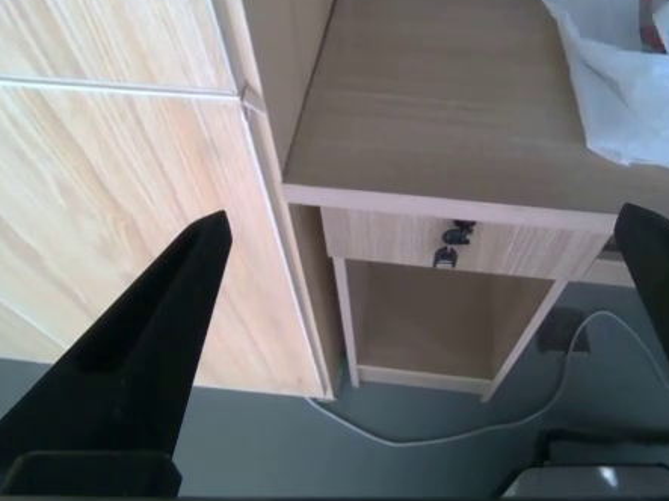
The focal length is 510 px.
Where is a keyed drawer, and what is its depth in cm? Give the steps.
Position in the image: (523, 251)
Edge pixels: (324, 232), (595, 257)
Apparent size = √((595 − 324)² + (257 − 232)²) = 272 px
Physical size ≈ 27.4 cm
Distance = focal length × physical size / apparent size = 510 × 27.4 / 272 = 51.4 cm
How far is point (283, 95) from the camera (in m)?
0.425
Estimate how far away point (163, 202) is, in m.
0.463
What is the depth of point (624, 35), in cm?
52.6
